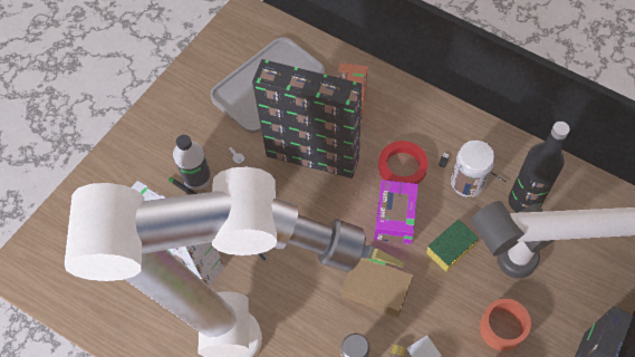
How far does the spot at pixel x=314, y=10 lie from the point of view of this shot, in feet?
6.4 ft
Let me know the depth of the bottle at x=191, y=163. I need it in feet.
4.9 ft
Camera-to-spot at pixel x=311, y=225 range, in feet?
3.5 ft
